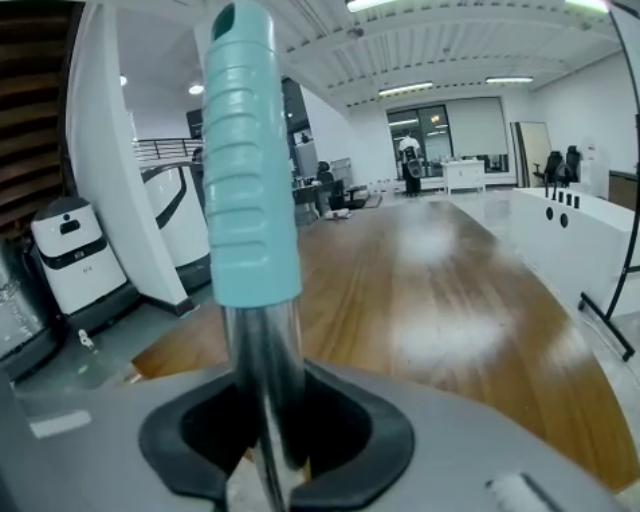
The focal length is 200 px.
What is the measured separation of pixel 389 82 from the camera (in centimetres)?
372.0

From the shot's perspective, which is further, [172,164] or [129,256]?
[172,164]

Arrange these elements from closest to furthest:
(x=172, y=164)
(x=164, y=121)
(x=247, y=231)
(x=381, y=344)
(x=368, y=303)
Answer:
1. (x=247, y=231)
2. (x=381, y=344)
3. (x=368, y=303)
4. (x=172, y=164)
5. (x=164, y=121)

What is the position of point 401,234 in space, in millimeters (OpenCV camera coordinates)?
(223, -58, 547)

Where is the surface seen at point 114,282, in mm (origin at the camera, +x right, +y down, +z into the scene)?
(-1626, 223, 1119)

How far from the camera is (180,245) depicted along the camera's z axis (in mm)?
1343

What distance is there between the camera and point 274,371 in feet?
0.223

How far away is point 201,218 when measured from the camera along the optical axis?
147.9 centimetres

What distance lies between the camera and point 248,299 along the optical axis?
0.066 m

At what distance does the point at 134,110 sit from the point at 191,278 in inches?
296.72

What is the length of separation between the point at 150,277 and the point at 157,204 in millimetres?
558

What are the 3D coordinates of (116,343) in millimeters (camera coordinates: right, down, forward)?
(-1316, 596, 866)

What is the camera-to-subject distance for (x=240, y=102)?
6.2 cm

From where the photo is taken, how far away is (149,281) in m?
1.123

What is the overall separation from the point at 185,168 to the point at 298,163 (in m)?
6.009

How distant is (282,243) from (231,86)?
0.067 meters

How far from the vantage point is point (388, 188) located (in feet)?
19.455

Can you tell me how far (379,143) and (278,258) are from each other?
6.519 m

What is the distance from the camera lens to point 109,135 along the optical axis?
0.692 metres

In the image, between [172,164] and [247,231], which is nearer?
[247,231]

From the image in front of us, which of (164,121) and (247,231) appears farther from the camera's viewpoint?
(164,121)

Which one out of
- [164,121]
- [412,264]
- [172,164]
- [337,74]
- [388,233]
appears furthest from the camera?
[164,121]

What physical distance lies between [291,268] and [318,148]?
6968 millimetres
